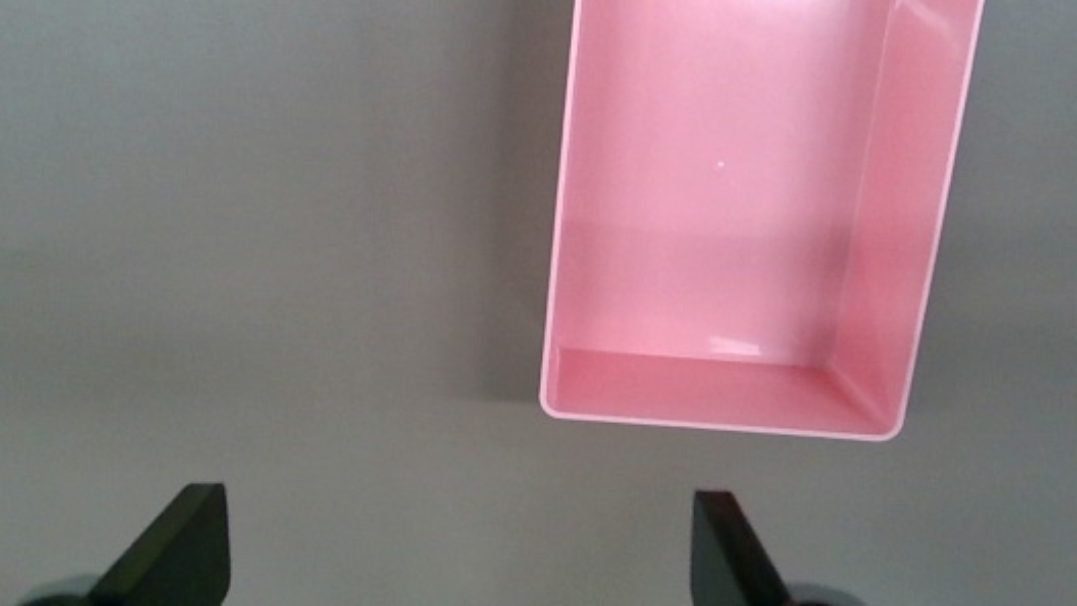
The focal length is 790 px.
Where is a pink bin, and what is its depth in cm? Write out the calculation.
Location: (770, 70)
Edges: (561, 157), (945, 192)
Span in the image = sqrt((945 - 561)^2 + (192 - 157)^2) = 386 px
True span ≈ 25.4 cm
Distance = focal length * true span / span in the image = 790 * 25.4 / 386 = 52.0 cm
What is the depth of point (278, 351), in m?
0.61
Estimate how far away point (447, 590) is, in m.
0.66
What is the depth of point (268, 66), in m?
0.57
